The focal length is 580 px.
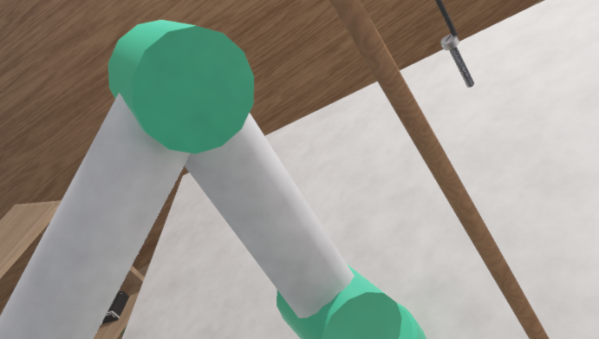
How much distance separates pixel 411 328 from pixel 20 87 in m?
2.213

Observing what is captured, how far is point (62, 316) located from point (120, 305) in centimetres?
124.1

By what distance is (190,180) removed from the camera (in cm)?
135.5

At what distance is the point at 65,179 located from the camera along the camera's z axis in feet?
8.554

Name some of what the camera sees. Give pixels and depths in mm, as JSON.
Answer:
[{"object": "bolt", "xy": [452, 46], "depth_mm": 398}]

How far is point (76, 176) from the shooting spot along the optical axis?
0.471 m

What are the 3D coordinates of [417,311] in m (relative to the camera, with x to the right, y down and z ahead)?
(0.144, 0.174, 0.714)

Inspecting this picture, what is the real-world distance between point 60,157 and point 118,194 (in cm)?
229.5

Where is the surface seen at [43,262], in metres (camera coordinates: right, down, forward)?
(-0.202, 0.073, 0.454)

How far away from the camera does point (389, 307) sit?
0.604 meters

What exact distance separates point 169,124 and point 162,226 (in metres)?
2.461

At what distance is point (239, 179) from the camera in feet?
1.663

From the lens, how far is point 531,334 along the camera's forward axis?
487 mm

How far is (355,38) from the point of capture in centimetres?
34.0

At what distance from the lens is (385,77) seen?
352mm
